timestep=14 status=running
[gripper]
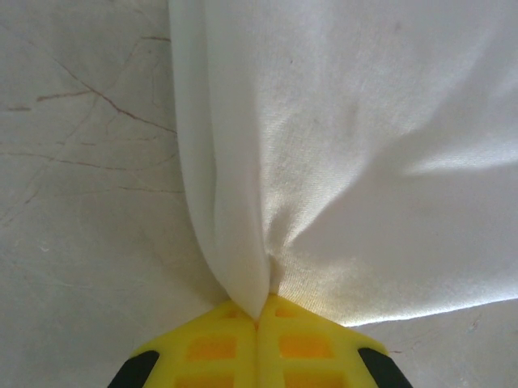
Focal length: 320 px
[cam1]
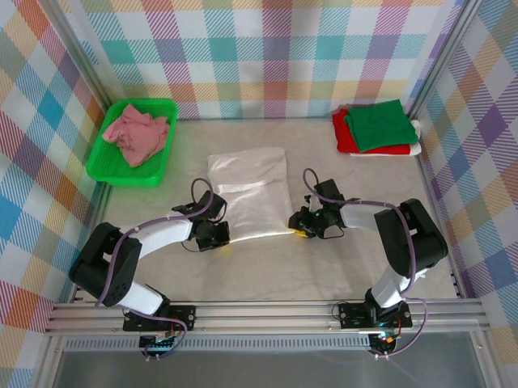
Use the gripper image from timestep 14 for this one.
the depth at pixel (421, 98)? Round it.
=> 9 cm
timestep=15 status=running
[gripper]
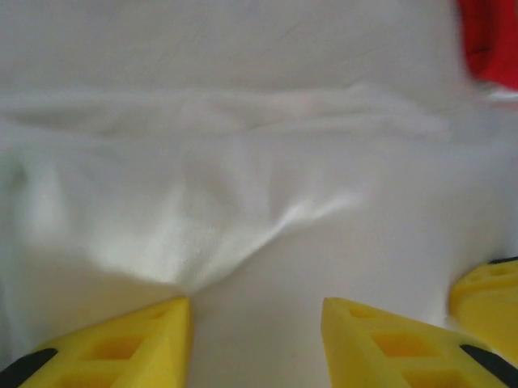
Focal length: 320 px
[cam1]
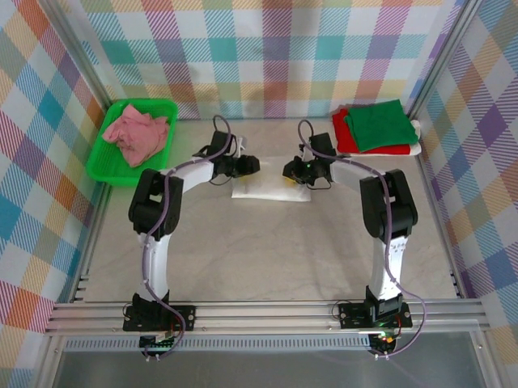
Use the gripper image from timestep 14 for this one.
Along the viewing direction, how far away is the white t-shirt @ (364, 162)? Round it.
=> 9 cm
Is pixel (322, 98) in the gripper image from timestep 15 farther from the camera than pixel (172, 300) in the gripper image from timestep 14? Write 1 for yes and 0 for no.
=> 1
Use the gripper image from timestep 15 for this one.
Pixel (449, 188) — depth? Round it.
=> 26 cm
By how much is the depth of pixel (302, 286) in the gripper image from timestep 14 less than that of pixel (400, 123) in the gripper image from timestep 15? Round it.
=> 13 cm
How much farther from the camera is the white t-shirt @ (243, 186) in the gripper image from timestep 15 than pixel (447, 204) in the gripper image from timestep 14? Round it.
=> 4 cm
